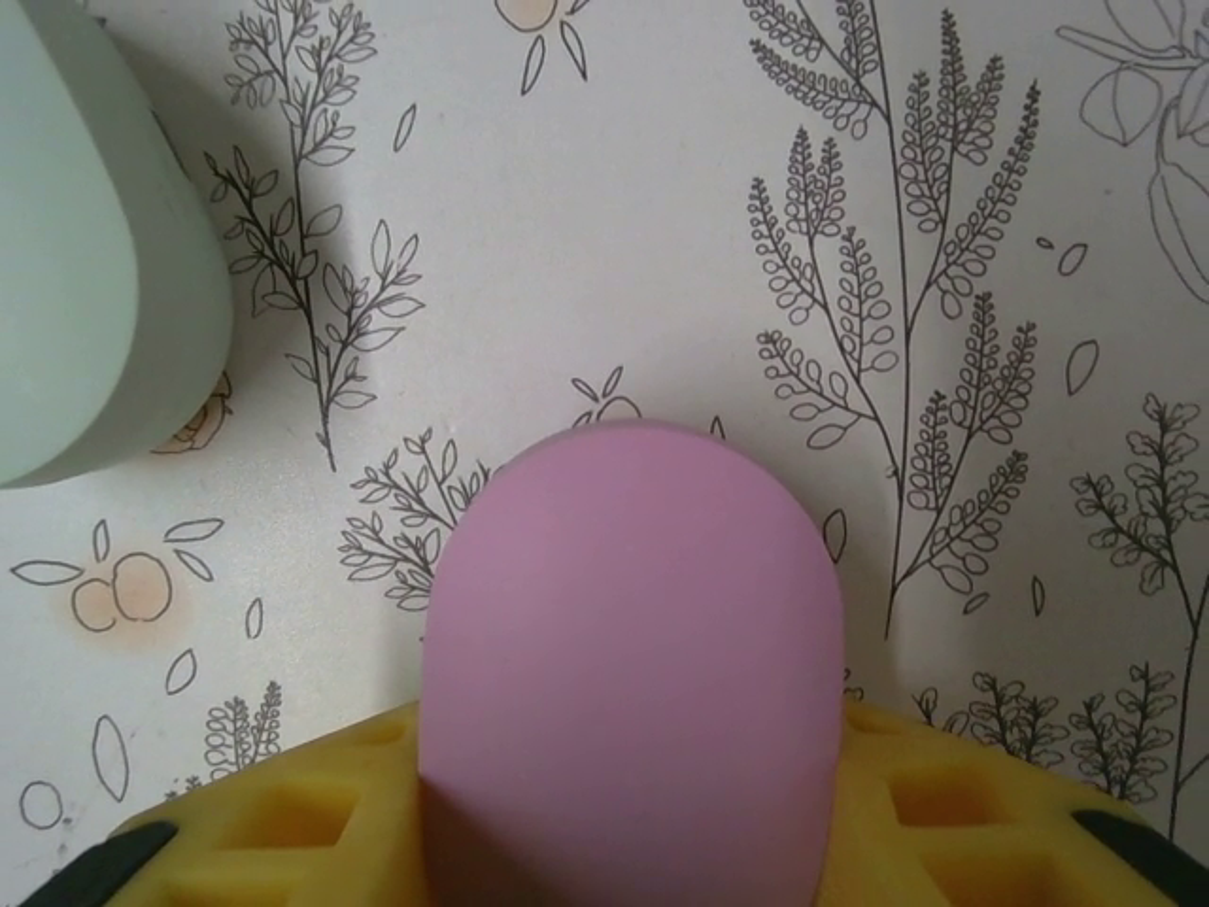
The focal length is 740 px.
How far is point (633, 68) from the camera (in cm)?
8.8
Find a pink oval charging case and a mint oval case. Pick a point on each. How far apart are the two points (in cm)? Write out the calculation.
Pink oval charging case: pixel (630, 662), depth ≈ 6.7 cm
Mint oval case: pixel (85, 246), depth ≈ 6.7 cm
Offset in the image plane ≈ 6.3 cm
Depth offset = 6.7 - 6.7 = 0.0 cm
Distance = √(offset in the image plane² + depth offset²) = √(6.3² + 0.0²) = 6.3 cm
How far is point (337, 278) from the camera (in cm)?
9.0
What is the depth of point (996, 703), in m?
0.095
